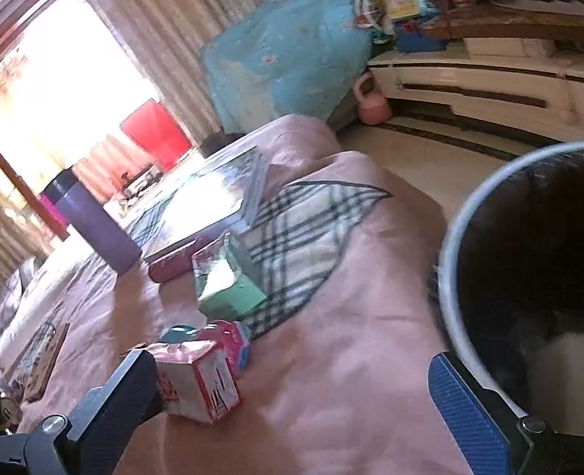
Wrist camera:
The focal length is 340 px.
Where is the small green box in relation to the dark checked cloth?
The small green box is right next to the dark checked cloth, on its left side.

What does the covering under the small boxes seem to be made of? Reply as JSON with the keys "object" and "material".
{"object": "covering under the small boxes", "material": "fabric"}

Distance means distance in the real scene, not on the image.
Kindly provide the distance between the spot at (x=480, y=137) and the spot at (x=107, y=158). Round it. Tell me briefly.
Best guess: 3.08 metres.

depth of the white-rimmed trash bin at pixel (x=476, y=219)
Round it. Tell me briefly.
Around 0.18 metres.

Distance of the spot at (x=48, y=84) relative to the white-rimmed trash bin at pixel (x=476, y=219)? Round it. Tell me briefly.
Close to 3.32 metres.

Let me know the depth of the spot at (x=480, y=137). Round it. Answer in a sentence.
It's roughly 1.02 metres from the lens.

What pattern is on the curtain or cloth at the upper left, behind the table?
It has a floral pattern, with pinkish flowers on a pale background.

